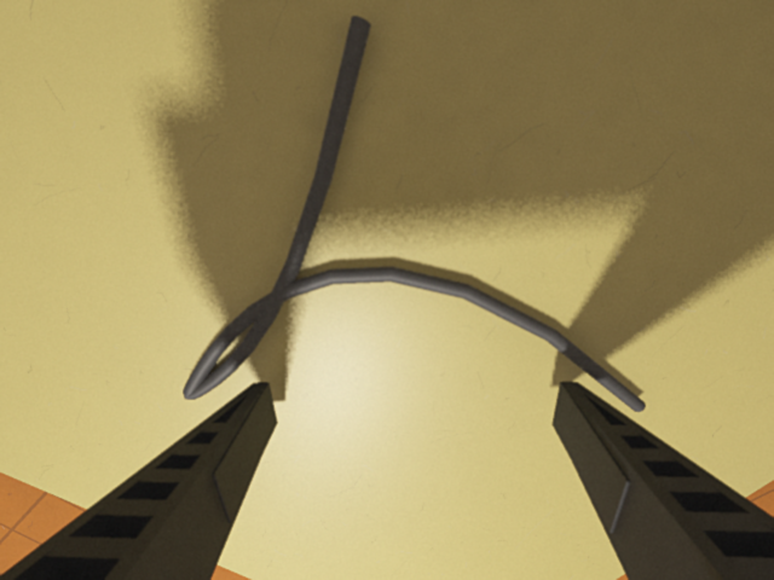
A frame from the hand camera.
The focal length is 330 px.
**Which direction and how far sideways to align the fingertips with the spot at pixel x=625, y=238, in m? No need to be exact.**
0.06 m right

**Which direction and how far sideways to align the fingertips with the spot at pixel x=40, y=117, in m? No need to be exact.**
0.10 m left

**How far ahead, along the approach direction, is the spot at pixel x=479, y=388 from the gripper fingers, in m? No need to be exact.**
0.01 m

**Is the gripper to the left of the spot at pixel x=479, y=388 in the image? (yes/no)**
yes

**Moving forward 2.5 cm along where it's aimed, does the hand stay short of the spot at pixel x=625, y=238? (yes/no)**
no

